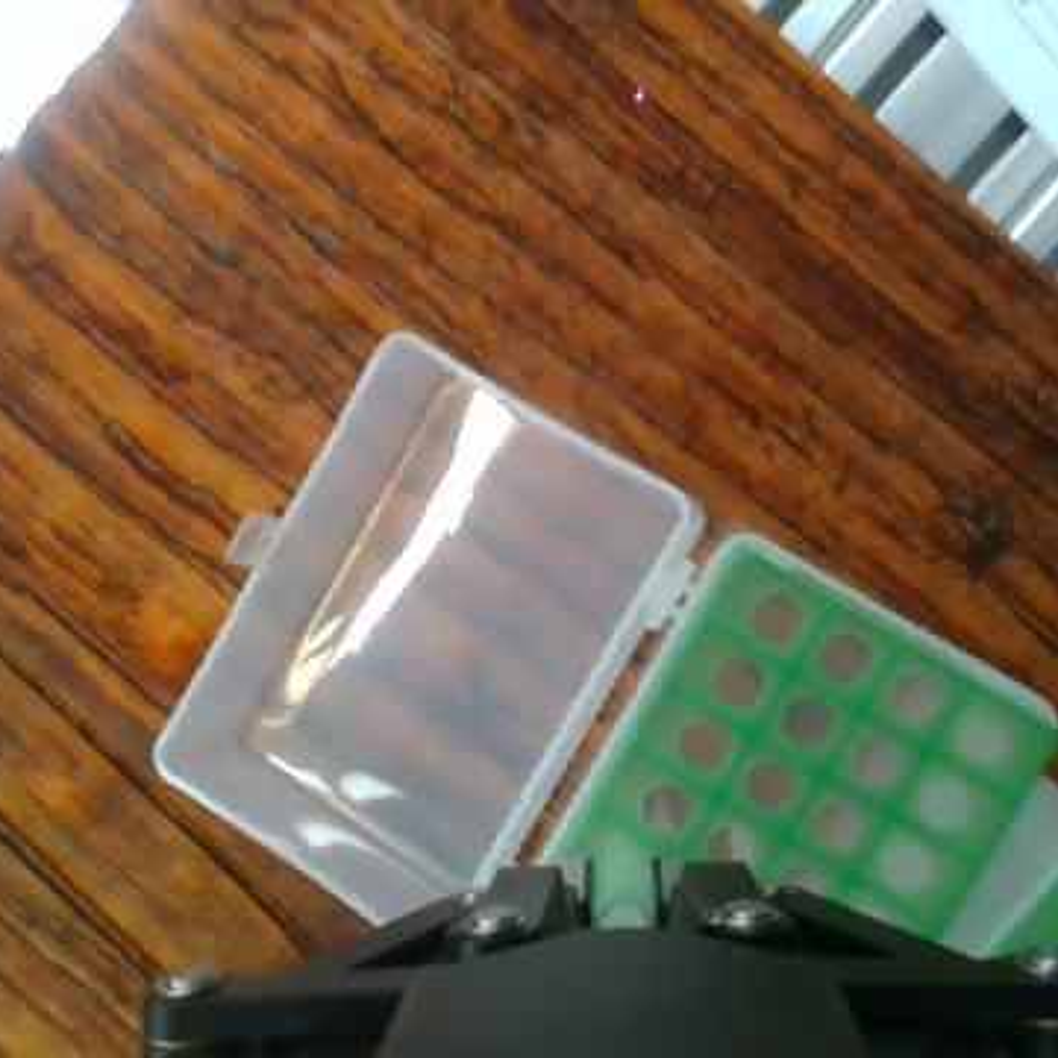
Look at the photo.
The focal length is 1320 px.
Is the lid near <471, 556> more than 8 cm in width?
Options: Yes | No
Yes
For the wooden board near <568, 186> to reach the location of the lid near <471, 556>, what distances along the camera's left/right, up/down and forward/back are needed?
Options: 3 cm to the left, 12 cm up, 1 cm forward | 3 cm to the right, 12 cm down, 1 cm forward | 3 cm to the right, 12 cm up, 1 cm forward | 3 cm to the left, 12 cm down, 1 cm forward
3 cm to the left, 12 cm down, 1 cm forward
